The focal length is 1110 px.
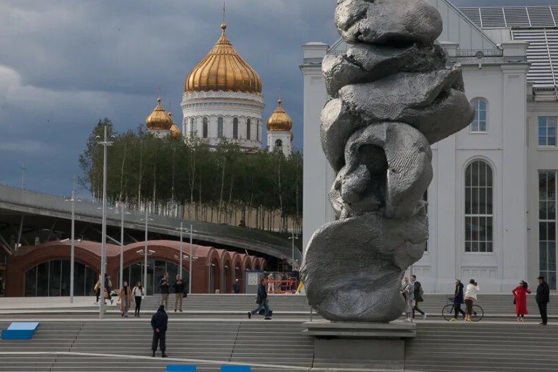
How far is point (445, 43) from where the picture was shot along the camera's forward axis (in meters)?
53.1

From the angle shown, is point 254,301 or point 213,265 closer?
point 254,301

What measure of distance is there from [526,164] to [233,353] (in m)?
30.0

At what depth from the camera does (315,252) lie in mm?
28019

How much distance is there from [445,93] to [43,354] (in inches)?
471

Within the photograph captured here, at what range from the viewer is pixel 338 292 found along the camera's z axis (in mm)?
27848

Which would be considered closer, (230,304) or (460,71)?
(460,71)

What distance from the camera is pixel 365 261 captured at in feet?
91.6

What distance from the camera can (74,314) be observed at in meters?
37.5

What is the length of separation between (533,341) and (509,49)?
27.6 metres

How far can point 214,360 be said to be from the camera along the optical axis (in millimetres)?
27702

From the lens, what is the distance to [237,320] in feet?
104

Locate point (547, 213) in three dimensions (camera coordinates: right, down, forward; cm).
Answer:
(1333, 138, 5521)

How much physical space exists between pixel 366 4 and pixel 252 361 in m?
9.30

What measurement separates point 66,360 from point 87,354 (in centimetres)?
88

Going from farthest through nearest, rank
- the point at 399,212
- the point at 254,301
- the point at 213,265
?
1. the point at 213,265
2. the point at 254,301
3. the point at 399,212

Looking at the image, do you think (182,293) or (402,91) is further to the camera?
(182,293)

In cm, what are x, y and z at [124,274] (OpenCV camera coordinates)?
(-927, 530, 6708)

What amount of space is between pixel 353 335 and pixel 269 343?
8.30ft

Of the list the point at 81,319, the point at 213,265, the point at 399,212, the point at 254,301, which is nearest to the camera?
the point at 399,212

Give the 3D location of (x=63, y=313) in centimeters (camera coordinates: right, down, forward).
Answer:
(-735, 435, 3813)

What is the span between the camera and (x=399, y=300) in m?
27.6

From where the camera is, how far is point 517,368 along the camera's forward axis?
26.4 metres
